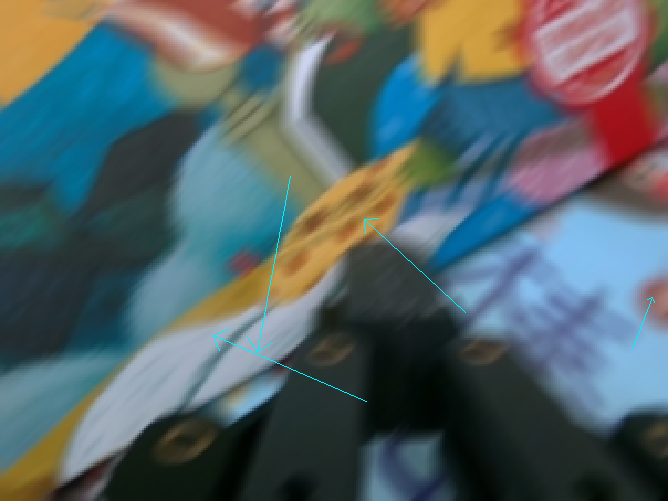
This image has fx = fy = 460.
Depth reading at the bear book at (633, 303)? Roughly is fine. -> The camera is 10 centimetres from the bear book at (633, 303).
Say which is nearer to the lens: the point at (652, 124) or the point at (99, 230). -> I'd say the point at (99, 230).
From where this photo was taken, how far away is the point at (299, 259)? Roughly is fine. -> Its depth is about 10 centimetres.
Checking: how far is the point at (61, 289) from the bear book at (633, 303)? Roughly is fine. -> Approximately 13 centimetres.
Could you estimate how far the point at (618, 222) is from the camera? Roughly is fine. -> Depth: 11 centimetres.
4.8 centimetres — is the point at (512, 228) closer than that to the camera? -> no
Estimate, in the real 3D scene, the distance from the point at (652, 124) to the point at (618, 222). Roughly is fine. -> It comes to 3 centimetres.
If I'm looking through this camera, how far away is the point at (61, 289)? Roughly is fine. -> The depth is 10 centimetres.
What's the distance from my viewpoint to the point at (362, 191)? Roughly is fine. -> The point at (362, 191) sits about 10 centimetres away.
